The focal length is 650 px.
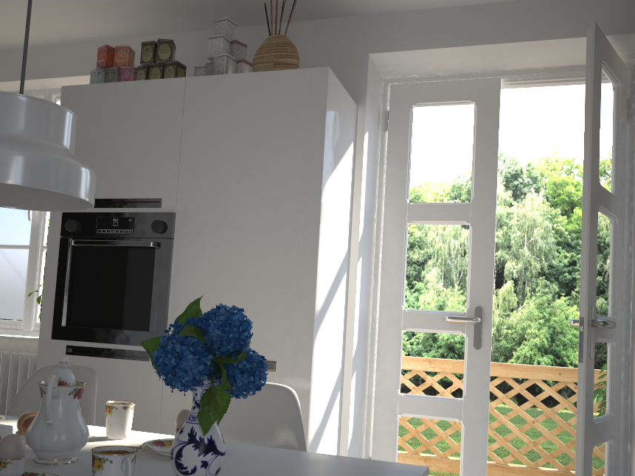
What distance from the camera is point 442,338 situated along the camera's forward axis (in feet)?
39.0

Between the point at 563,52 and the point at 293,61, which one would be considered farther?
the point at 563,52

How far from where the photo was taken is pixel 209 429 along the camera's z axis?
4.10ft

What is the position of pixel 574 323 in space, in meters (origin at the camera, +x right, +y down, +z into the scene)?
(1.07, 0.36, 2.71)

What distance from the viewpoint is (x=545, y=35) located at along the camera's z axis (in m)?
3.09

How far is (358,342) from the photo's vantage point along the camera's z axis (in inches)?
127

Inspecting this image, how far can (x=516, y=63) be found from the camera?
11.0ft

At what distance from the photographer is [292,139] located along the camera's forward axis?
2842mm

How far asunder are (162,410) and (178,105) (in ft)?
4.54

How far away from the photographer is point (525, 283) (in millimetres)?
11750

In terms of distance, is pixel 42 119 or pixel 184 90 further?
pixel 184 90

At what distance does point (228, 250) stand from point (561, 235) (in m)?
10.0

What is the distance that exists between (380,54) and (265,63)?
2.23 feet

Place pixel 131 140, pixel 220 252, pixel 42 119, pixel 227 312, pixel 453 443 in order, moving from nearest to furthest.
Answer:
1. pixel 227 312
2. pixel 42 119
3. pixel 220 252
4. pixel 131 140
5. pixel 453 443

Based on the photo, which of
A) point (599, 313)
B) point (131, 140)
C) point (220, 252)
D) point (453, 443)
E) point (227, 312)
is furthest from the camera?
point (599, 313)

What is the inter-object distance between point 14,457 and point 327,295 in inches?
72.6

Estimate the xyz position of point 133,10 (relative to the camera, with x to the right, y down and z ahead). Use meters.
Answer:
(-0.96, -1.18, 3.48)

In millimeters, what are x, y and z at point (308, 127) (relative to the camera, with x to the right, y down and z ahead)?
(-38, -470, 2826)

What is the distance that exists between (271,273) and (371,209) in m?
0.88

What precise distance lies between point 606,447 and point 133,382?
2.16 meters

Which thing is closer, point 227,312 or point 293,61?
point 227,312

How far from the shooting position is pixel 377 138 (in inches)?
141

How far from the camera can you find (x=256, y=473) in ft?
4.55
